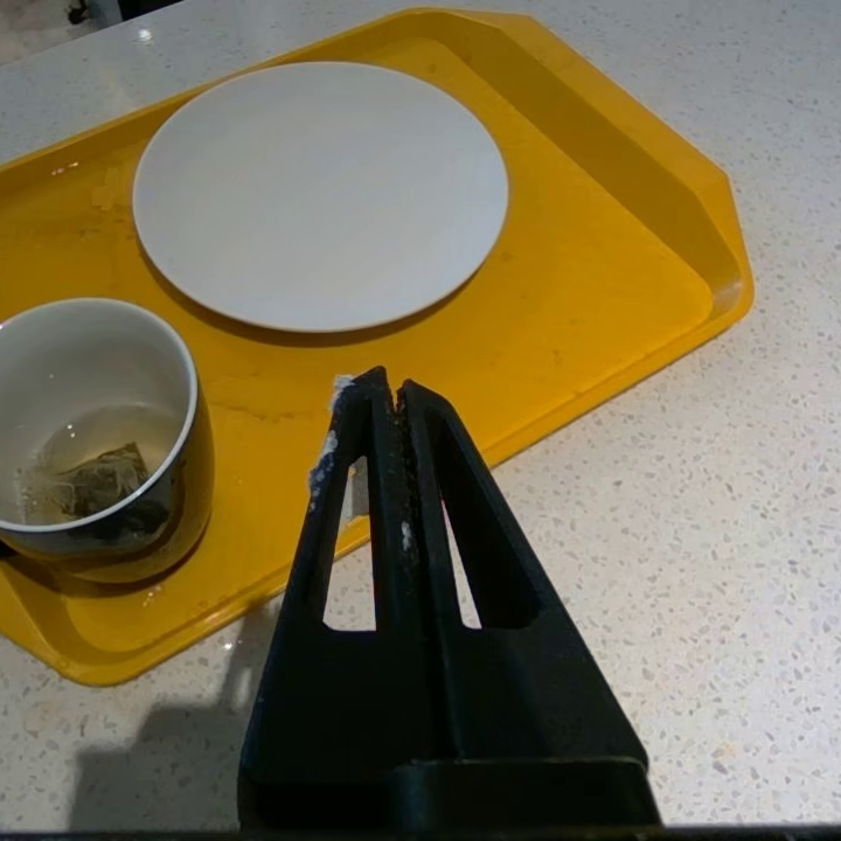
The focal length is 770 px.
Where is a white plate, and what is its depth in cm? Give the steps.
Position in the image: (319, 202)
Edge pixels: (133, 196), (507, 196)
Size in the image = 507 − 133 = 374 px
True size ≈ 20.2 cm
Distance = focal length × true size / size in the image = 770 × 20.2 / 374 = 41.6 cm
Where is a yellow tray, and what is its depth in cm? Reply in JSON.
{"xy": [610, 284], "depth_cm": 40.3}
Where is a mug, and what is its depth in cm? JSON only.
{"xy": [75, 363], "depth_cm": 29.4}
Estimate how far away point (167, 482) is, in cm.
25.2
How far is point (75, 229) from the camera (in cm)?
42.5
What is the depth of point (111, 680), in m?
0.30
